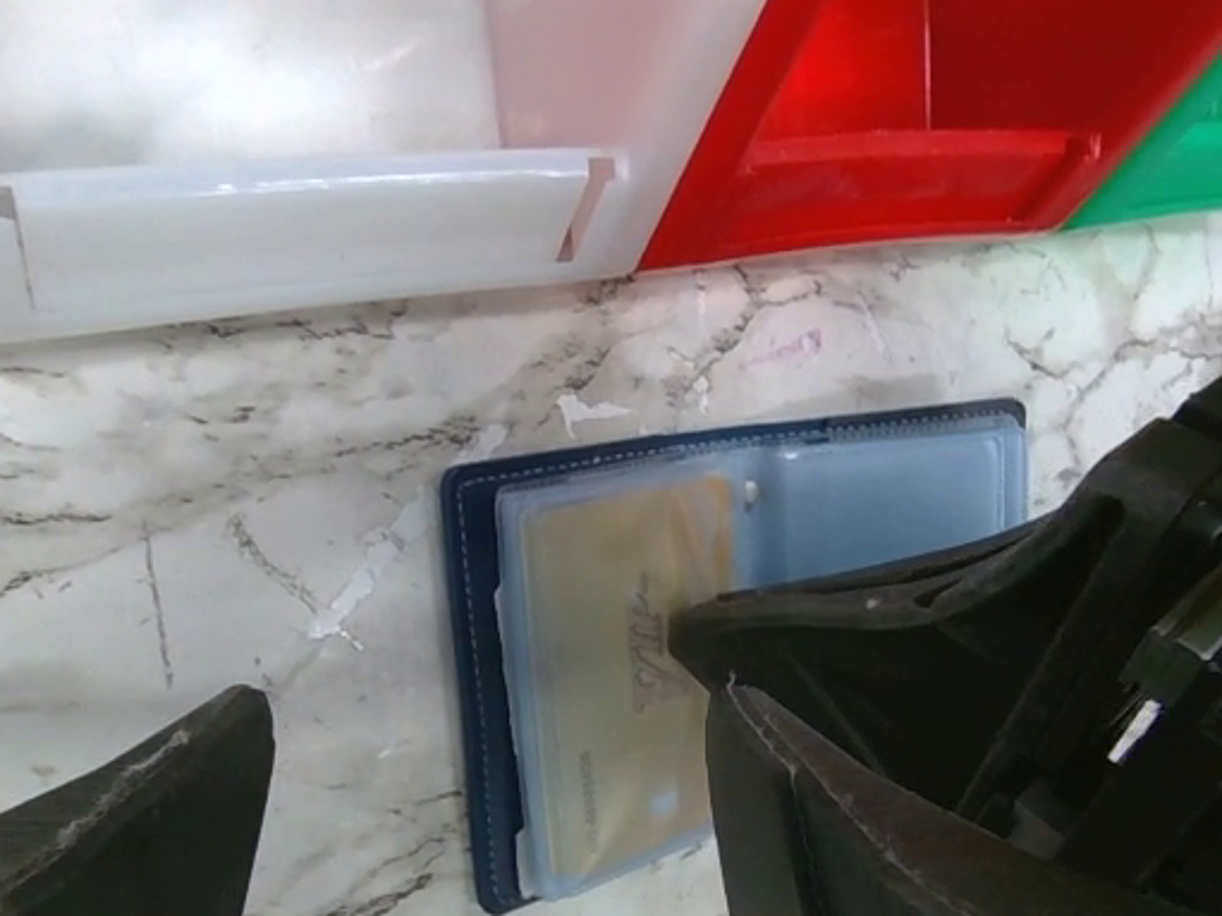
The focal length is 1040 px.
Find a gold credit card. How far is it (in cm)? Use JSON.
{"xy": [620, 553], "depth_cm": 23.1}
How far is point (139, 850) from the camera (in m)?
0.097
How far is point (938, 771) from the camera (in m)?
0.186
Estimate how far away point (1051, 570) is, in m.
0.148
